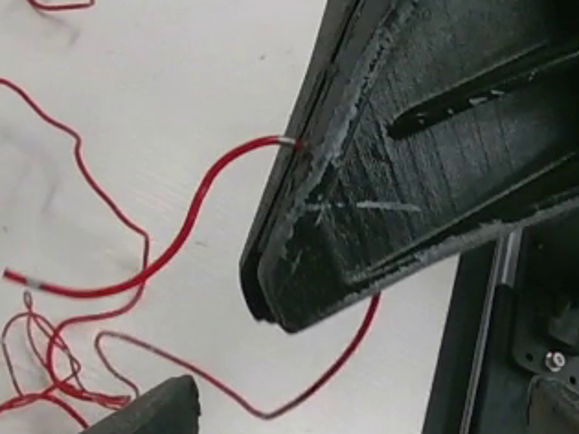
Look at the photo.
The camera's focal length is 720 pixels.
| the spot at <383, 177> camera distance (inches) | 4.7 |
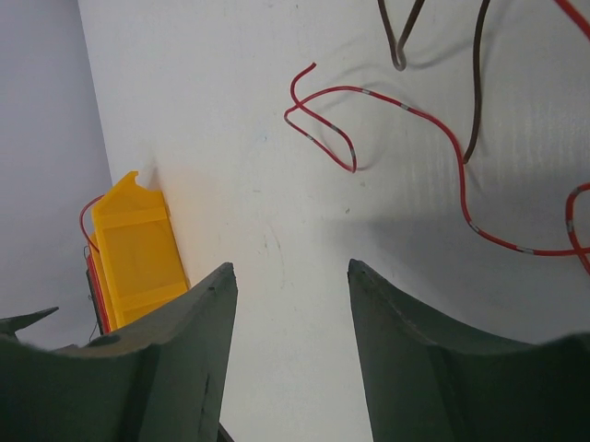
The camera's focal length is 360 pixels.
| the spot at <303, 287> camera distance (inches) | 8.4 |
